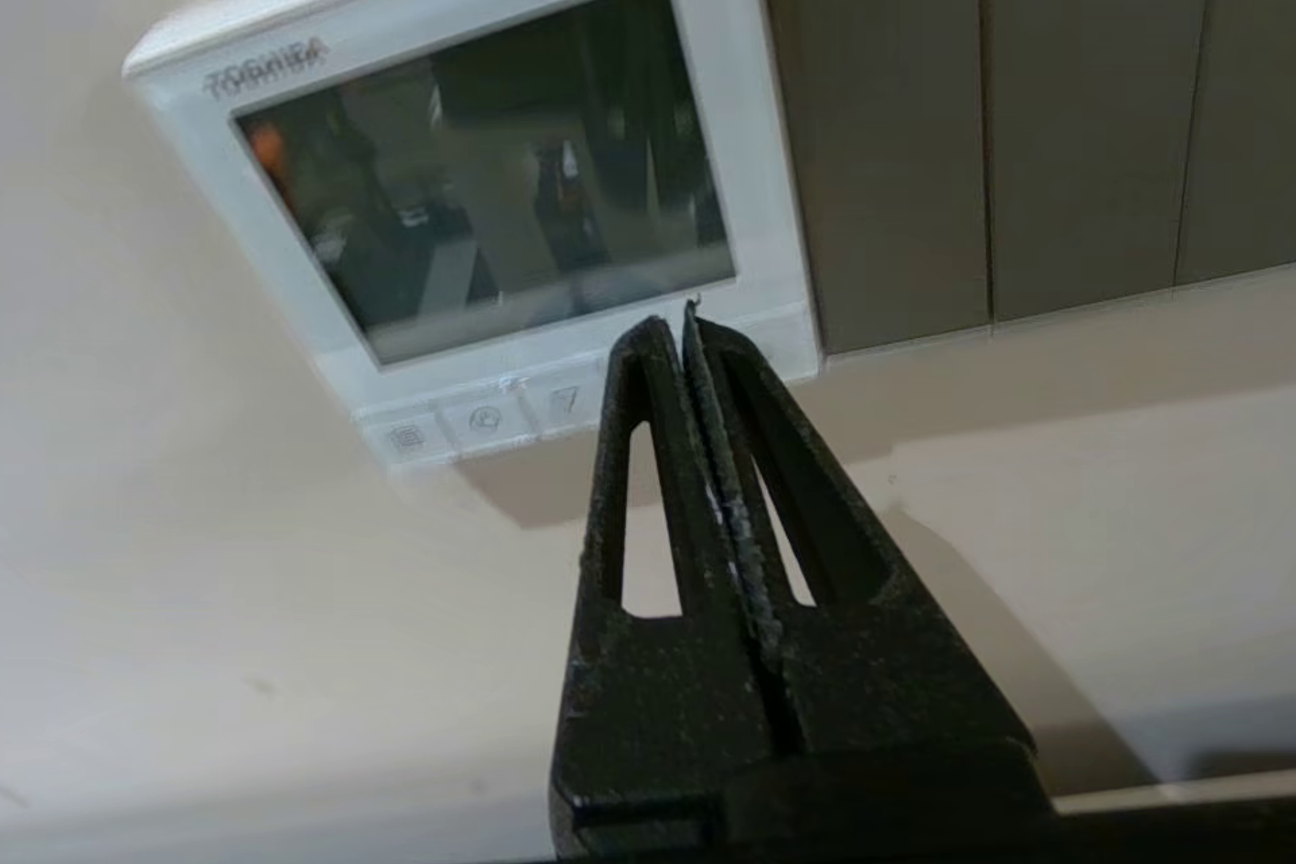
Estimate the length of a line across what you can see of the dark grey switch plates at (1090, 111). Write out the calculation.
Physical size ≈ 2.9 cm
Opposite edges: (986, 111), (1192, 111)
Size in the image = 1192 - 986 = 206 px
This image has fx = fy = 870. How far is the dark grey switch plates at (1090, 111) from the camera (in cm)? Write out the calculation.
Distance from the camera = focal length × physical size / size in the image = 870 × 2.9 / 206 = 12.2 cm
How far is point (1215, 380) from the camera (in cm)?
17.4
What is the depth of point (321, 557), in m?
0.213
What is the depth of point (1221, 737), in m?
0.269
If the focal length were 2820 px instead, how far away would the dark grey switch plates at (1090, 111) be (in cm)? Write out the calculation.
Distance from the camera = focal length × physical size / size in the image = 2820 × 2.9 / 206 = 39.7 cm
